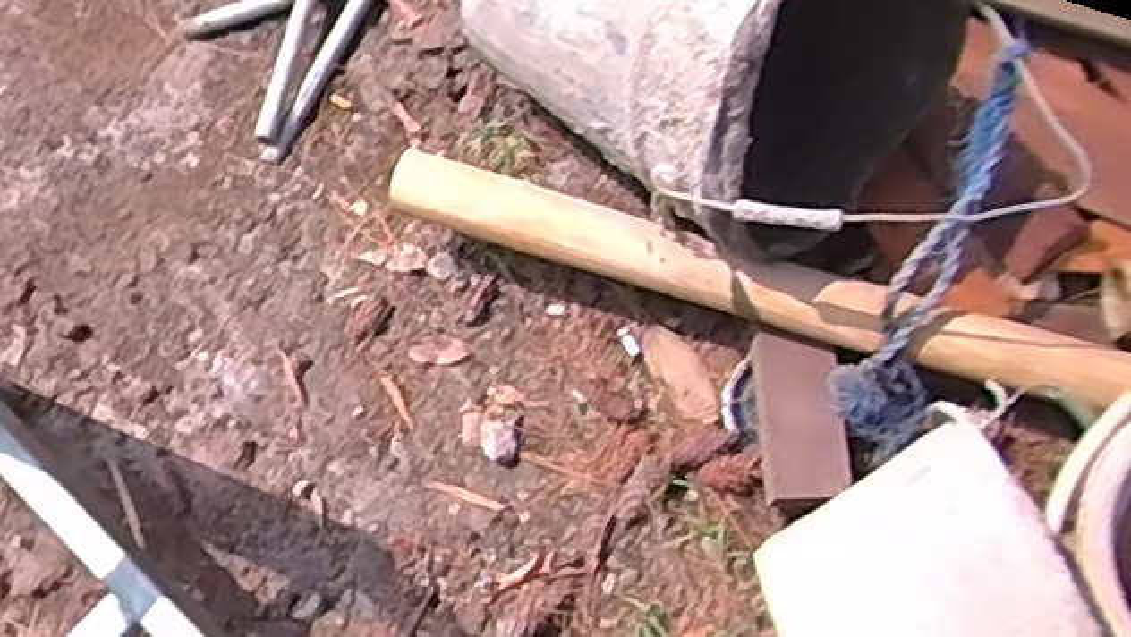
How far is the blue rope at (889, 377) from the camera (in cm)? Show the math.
Endpoints: (1002, 48), (878, 464)
True size ≈ 36.6 cm
Apparent size = sqrt((1002 - 878)^2 + (464 - 48)^2) = 434 px
Focal length ≈ 1060 px
Depth = focal length * true size / apparent size = 1060 * 36.6 / 434 = 89.4 cm
